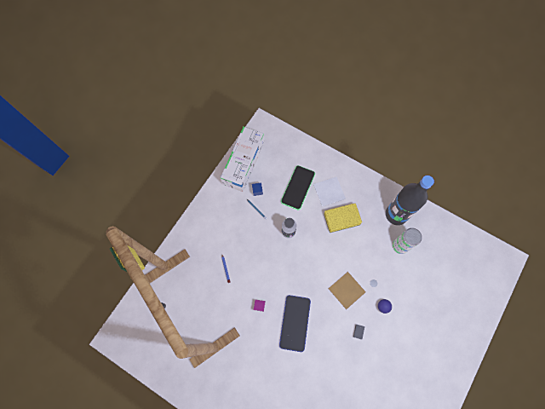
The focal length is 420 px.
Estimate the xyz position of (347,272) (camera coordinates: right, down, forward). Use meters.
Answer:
(0.234, 0.213, 1.310)

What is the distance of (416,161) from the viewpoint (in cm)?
215.0

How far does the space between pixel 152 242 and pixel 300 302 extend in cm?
102.2

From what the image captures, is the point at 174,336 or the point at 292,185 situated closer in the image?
the point at 174,336

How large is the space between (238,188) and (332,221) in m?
0.330

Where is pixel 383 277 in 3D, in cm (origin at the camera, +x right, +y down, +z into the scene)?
(34.8, 22.8, 130.5)

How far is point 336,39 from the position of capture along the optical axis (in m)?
2.391

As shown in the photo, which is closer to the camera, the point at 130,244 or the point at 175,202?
the point at 130,244

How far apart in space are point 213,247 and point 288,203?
0.284m

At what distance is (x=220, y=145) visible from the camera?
2.196 metres

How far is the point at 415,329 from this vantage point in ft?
4.121

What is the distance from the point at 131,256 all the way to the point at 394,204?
0.777 metres

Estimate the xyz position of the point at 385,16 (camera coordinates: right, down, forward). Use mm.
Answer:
(660, -1099, 2436)

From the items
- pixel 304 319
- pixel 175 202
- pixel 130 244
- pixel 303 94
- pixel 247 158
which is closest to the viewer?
pixel 130 244

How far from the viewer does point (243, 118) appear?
88.27 inches

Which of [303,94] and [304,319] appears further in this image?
[303,94]

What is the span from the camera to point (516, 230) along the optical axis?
203.0 cm

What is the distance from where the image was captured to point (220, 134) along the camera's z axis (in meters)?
2.216

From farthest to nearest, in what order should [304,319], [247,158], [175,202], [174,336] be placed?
[175,202], [247,158], [304,319], [174,336]

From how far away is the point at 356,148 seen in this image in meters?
2.178

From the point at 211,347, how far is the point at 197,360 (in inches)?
6.36

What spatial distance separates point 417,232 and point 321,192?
33.7 centimetres

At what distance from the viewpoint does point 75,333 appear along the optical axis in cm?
191.2
